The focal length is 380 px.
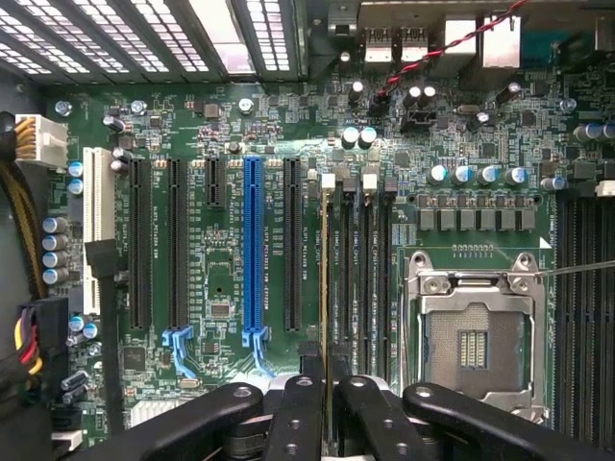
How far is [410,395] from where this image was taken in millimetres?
99

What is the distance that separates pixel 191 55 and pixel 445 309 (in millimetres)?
177

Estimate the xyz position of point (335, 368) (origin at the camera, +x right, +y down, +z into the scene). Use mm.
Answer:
(10, 45, 128)

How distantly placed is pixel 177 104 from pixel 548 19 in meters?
0.190

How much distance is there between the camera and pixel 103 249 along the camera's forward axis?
18.7 cm

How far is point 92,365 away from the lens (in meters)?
0.209

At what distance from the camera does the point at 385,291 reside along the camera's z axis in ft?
0.662

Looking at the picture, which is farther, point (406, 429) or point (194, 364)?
point (194, 364)

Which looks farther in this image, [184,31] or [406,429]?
[184,31]

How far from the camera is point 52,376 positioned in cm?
19.5

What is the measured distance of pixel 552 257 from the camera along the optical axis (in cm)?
20.1

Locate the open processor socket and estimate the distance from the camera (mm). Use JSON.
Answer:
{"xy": [471, 337], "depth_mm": 200}

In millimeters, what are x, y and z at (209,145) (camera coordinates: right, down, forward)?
(-53, -49, 206)

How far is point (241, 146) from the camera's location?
205mm

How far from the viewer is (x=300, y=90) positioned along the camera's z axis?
0.205 m

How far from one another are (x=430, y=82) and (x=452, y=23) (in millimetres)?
33

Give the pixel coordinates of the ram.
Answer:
[325,269]

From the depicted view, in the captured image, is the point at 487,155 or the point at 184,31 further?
the point at 487,155

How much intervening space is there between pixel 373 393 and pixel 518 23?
0.176m
